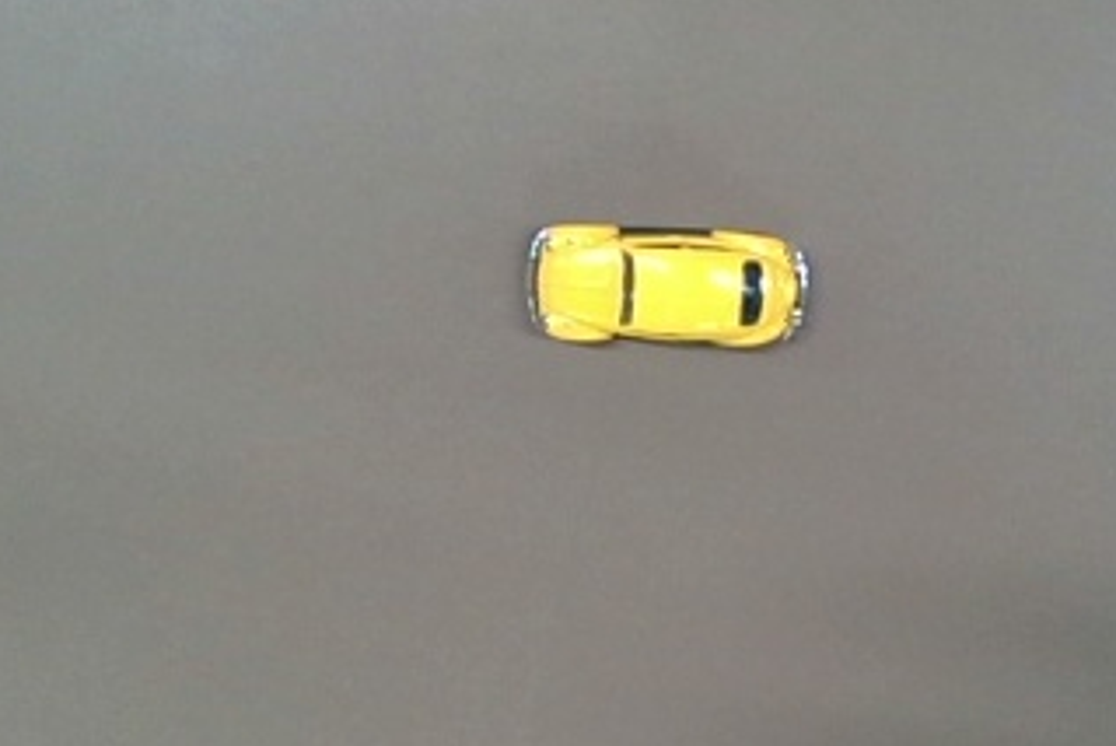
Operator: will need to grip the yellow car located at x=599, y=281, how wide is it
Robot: I'd say 4.4 cm.
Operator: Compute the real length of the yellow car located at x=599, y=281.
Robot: Maybe 11.1 cm.
